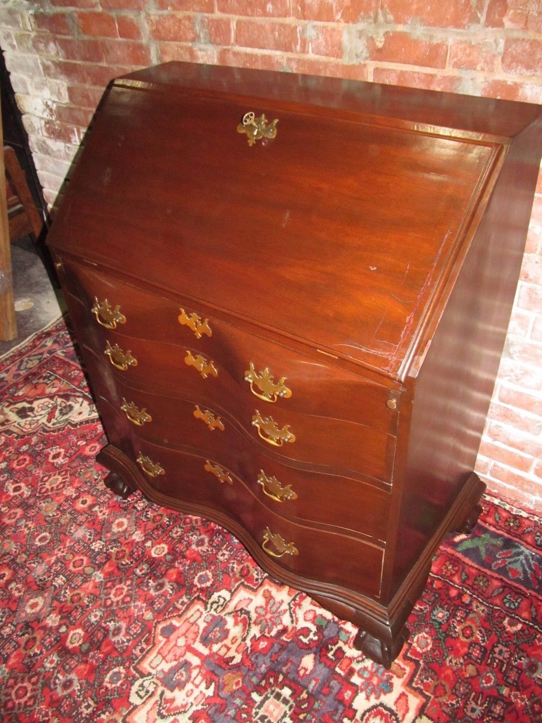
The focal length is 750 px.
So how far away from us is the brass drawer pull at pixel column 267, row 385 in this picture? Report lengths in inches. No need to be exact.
The brass drawer pull at pixel column 267, row 385 sits about 59 in away.
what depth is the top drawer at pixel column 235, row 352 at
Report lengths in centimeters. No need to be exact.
153 cm, roughly.
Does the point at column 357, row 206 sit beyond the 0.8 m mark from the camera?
yes
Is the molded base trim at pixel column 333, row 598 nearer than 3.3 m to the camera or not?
yes
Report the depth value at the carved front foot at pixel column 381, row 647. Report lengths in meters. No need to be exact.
Maybe 1.77 m.
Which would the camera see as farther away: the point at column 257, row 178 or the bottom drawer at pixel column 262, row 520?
Farther: the bottom drawer at pixel column 262, row 520
